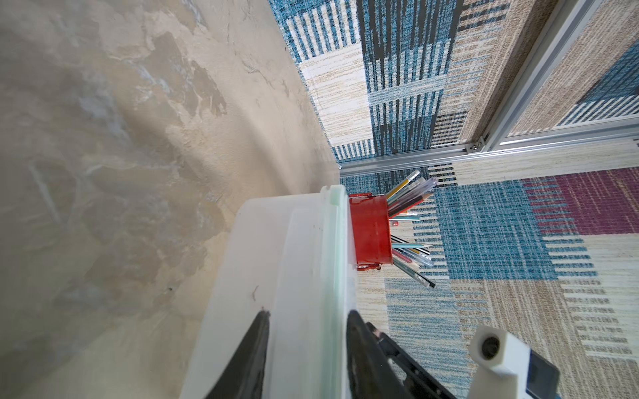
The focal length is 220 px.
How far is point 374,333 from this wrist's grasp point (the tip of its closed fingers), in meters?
0.119

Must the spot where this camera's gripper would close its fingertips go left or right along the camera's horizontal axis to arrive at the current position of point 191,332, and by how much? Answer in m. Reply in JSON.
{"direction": "left", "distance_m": 0.067}

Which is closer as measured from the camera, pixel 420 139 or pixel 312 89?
pixel 312 89

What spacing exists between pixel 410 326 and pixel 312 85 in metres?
0.531

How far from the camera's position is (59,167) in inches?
3.18

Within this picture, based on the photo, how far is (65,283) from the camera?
80 mm

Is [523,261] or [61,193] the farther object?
[523,261]

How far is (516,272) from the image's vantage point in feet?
1.533

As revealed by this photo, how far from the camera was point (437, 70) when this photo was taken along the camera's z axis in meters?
0.401

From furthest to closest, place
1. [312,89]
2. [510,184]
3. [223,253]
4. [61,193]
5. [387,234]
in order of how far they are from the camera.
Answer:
[510,184] → [312,89] → [387,234] → [223,253] → [61,193]

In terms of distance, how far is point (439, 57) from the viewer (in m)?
0.380

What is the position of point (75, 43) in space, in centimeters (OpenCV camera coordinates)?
(-9.3, -5.6, 8.9)

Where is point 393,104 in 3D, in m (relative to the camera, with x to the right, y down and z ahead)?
(0.179, -0.178, 0.473)

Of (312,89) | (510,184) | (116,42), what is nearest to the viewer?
(116,42)

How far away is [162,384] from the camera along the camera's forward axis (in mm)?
109

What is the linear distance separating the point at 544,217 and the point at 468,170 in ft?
0.559

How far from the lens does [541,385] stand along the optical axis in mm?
170

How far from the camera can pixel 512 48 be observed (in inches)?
14.14

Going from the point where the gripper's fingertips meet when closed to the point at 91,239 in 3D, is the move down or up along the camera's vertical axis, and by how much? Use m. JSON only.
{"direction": "up", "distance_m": 0.033}

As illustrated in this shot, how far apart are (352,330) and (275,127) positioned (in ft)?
0.720

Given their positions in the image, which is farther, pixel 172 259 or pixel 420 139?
pixel 420 139

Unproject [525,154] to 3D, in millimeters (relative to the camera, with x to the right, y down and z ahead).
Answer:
(525, -89, 539)

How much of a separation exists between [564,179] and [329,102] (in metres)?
0.547

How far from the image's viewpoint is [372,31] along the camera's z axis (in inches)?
13.70

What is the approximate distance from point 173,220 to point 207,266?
3.7 cm

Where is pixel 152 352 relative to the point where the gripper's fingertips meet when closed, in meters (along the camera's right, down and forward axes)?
(-0.074, 0.020, 0.010)

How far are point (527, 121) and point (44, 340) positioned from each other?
29.15 inches
